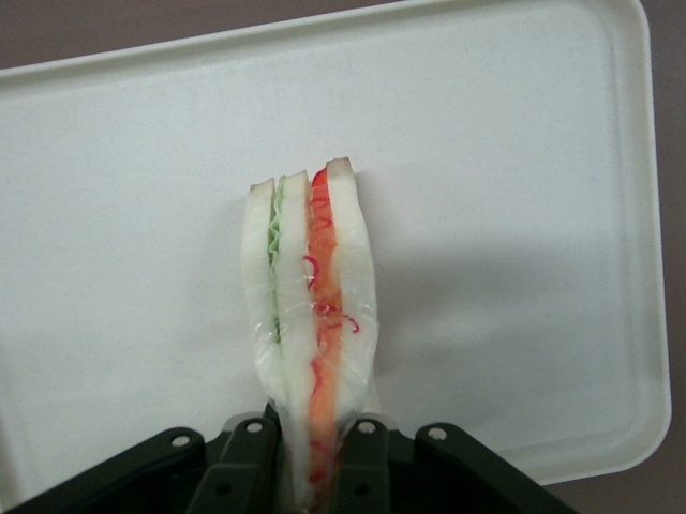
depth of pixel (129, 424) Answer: Pixel (129, 424) lies at roughly 9.2 in from the camera.
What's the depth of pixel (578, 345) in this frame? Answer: Pixel (578, 345) has a depth from the camera of 9.3 in.
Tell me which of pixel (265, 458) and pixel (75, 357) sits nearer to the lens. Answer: Of pixel (265, 458) and pixel (75, 357), the shallower in depth is pixel (265, 458).
